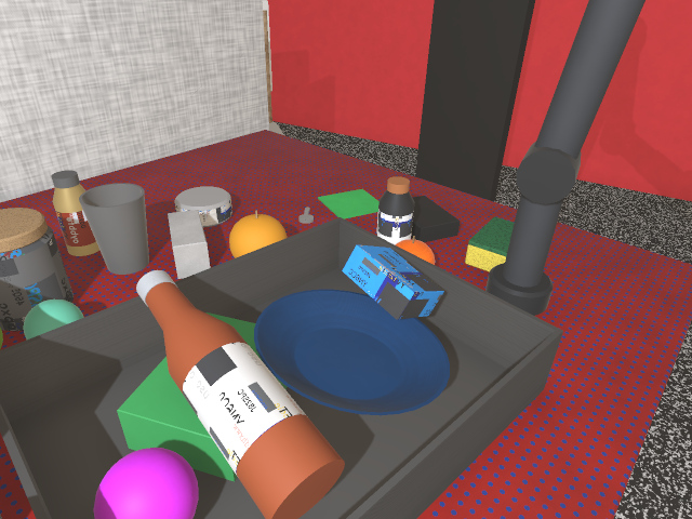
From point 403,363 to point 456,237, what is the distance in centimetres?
35.2

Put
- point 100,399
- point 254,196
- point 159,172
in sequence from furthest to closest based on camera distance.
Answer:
point 159,172 → point 254,196 → point 100,399

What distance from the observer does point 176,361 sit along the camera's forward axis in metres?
0.361

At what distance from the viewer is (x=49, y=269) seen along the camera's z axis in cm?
52.7

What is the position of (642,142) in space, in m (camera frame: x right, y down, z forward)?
(1.448, -0.572, 2.393)

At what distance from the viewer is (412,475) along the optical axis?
0.324 meters

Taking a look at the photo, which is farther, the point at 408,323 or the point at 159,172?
the point at 159,172

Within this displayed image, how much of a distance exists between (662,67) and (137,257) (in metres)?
2.488

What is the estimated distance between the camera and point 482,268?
66.8cm

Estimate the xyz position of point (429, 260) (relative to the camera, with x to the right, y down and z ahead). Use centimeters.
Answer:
(10.4, 0.1, 60.8)

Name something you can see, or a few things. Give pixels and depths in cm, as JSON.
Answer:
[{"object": "can", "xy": [207, 204], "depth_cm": 74.1}, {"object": "bottle", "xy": [72, 214], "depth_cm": 64.1}, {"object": "block", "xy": [188, 243], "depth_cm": 61.2}, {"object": "cup", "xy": [118, 225], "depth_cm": 59.3}]

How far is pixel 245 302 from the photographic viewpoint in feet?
1.862

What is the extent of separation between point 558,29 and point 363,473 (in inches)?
99.88

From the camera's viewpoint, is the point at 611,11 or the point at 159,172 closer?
the point at 611,11

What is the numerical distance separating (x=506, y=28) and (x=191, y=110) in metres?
1.202

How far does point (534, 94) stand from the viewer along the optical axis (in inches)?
99.45

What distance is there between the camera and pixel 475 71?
5.961 feet

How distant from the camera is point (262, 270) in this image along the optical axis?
1.854ft
